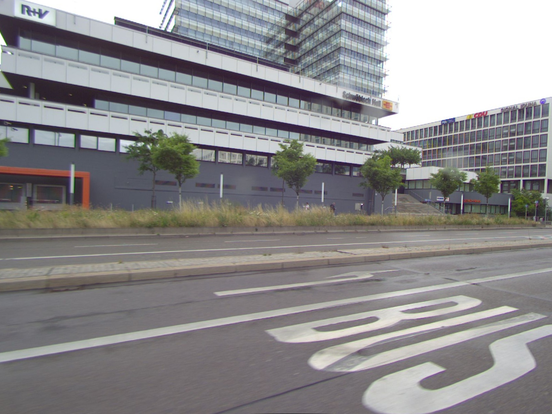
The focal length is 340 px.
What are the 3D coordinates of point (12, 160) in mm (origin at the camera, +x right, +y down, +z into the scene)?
(-24139, -4055, 32644)

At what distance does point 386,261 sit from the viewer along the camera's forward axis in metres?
9.50

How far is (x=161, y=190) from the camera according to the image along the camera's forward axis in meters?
39.0

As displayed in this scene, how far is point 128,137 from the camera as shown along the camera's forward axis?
127ft

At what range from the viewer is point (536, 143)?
76.7 metres

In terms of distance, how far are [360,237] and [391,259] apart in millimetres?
8206

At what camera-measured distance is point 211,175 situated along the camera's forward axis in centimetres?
4173

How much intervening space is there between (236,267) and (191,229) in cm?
1205

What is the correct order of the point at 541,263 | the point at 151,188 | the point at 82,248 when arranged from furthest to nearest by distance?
the point at 151,188 → the point at 82,248 → the point at 541,263

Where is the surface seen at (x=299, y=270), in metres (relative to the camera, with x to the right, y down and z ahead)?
(0.58, 1.50, 8.35)

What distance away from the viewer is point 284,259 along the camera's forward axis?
8435mm

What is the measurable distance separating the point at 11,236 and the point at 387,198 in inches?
1936

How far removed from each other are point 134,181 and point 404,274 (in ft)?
116

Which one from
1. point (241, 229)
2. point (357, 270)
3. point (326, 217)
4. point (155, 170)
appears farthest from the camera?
point (155, 170)

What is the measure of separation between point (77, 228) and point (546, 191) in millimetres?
94035

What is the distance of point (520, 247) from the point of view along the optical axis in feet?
46.2

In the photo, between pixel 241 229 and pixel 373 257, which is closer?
pixel 373 257

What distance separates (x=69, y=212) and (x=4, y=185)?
71.2 ft

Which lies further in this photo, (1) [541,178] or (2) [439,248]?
(1) [541,178]

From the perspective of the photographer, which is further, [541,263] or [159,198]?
[159,198]

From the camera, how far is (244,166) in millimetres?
43715

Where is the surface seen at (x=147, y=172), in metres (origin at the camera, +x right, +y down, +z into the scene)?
(-14.04, -3.66, 38.25)

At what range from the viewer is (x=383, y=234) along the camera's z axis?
2117 cm
